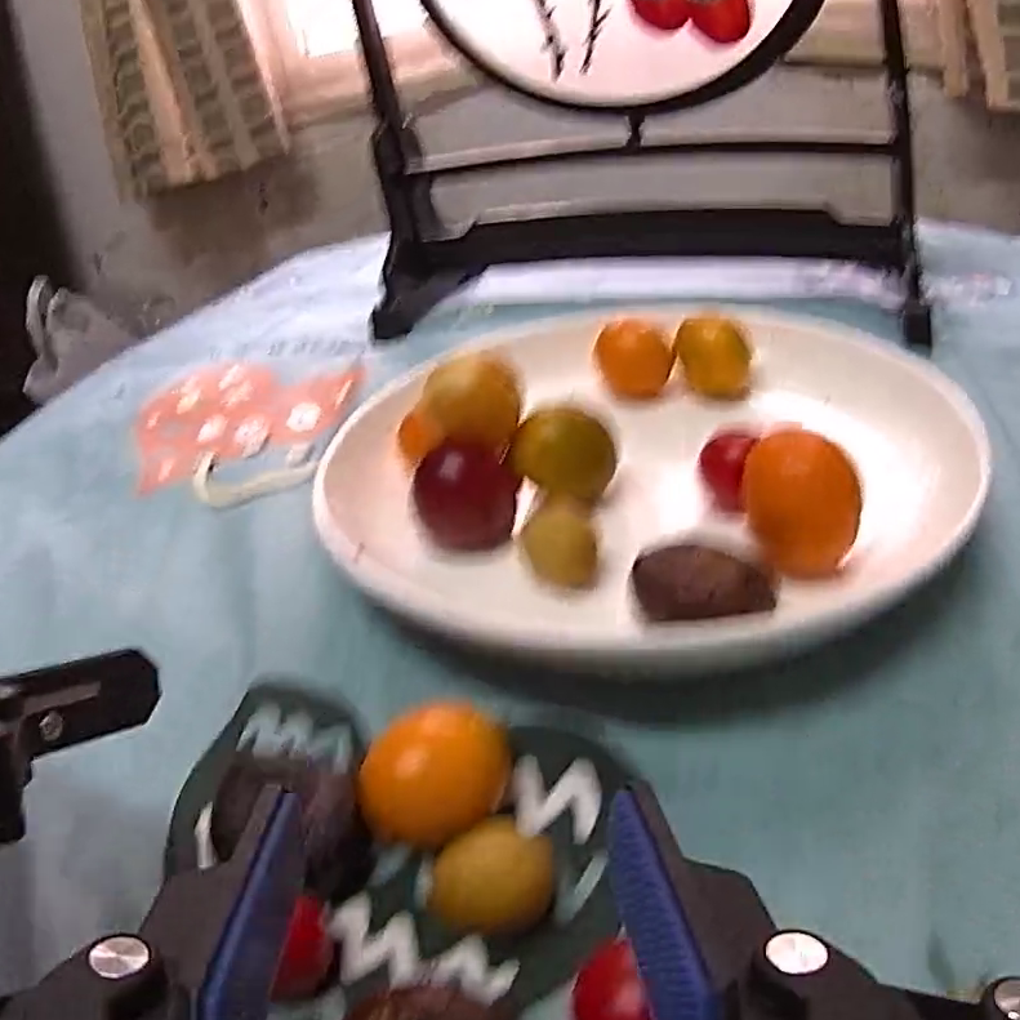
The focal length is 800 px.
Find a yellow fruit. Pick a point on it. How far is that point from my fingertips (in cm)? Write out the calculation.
Where the fingertips would meet: at (469, 822), depth ≈ 12.9 cm
Yellow fruit: at (493, 873), depth ≈ 16.7 cm
Forward = object depth - fingertip depth = 16.7 - 12.9 = 3.8 cm
Right of the fingertips ≈ 0.6 cm
Down from the fingertips ≈ 2.3 cm
Distance = √(forward² + right² + down²) = √(3.8² + 0.6² + 2.3²) = 4.5 cm
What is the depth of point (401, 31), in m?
0.981
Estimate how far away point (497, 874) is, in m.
0.167
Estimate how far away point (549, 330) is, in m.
0.379
